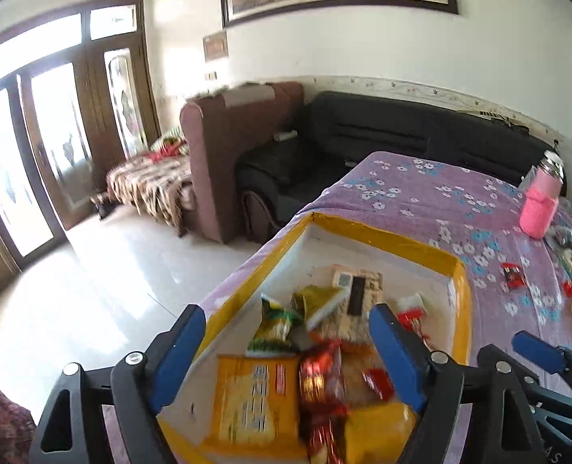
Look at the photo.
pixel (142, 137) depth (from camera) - 100.7 inches
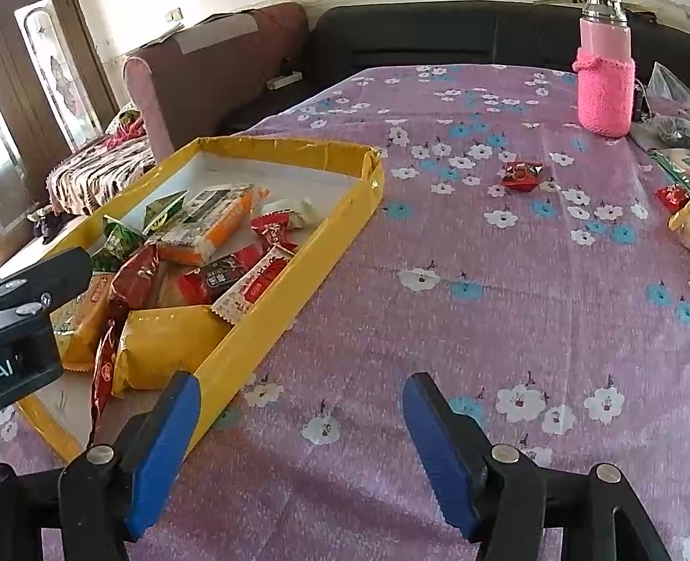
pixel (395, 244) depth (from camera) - 11.2 inches
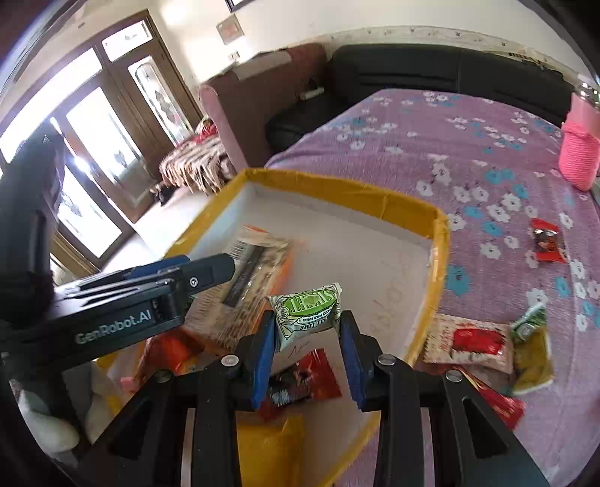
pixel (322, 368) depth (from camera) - 5.3 inches
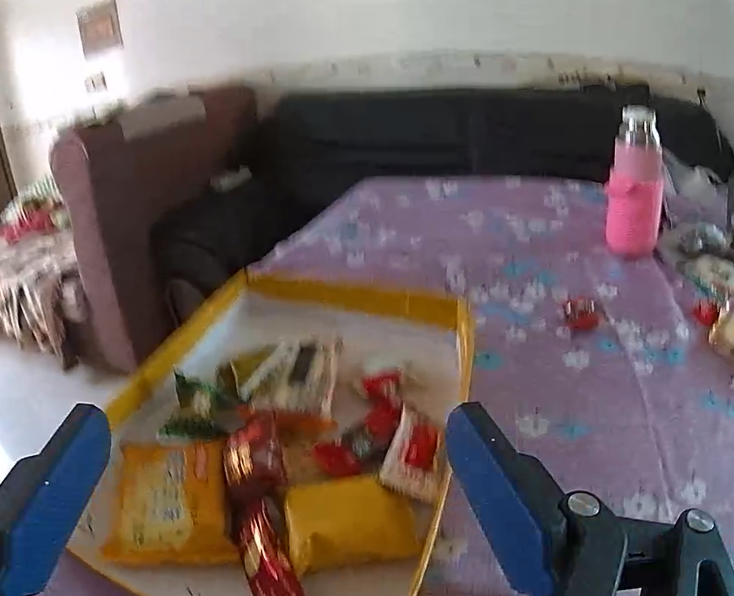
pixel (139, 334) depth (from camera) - 57.0 inches
